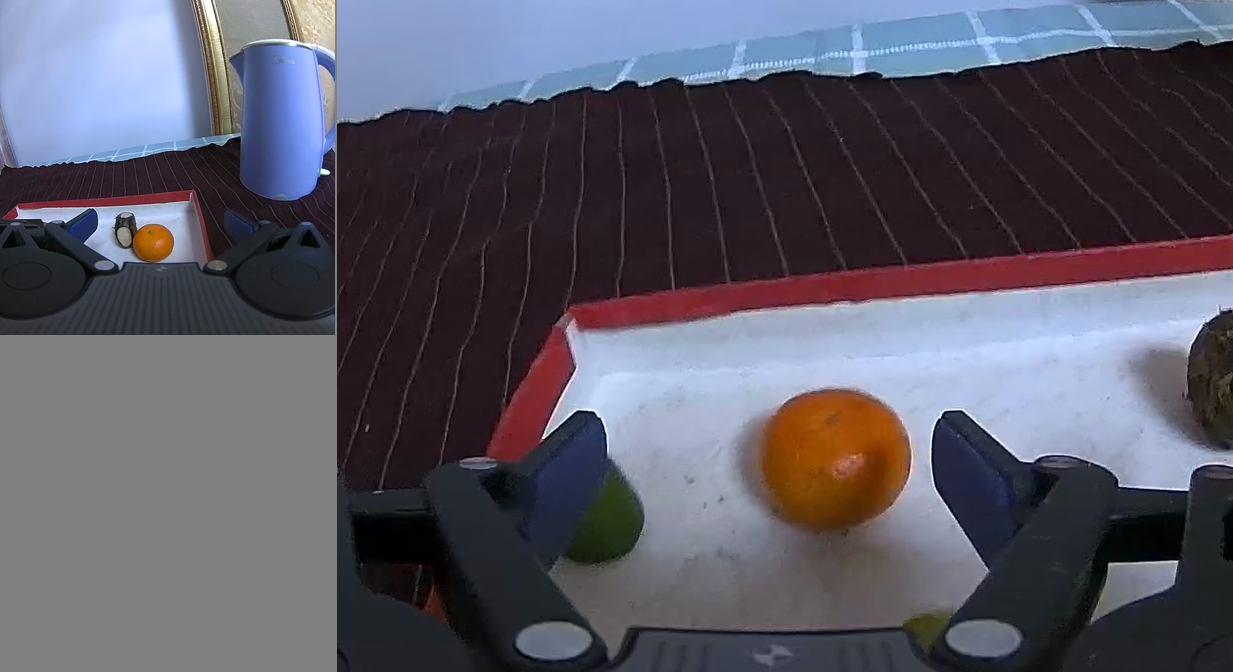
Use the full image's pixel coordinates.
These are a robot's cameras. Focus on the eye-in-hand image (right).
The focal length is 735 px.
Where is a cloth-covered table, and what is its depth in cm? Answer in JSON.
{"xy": [679, 184], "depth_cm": 38.7}
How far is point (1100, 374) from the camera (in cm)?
23.0
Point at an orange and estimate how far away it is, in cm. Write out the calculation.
Location: (837, 459)
Edges: (759, 467), (912, 452)
Span in pixels = sqrt((912 - 759)^2 + (467 - 452)^2) = 154 px
Actual span ≈ 4.4 cm
Distance = focal length * actual span / span in pixels = 735 * 4.4 / 154 = 21.0 cm
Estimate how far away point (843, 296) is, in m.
0.25
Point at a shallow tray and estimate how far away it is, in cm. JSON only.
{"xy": [972, 274], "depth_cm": 24.2}
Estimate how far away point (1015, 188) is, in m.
0.33
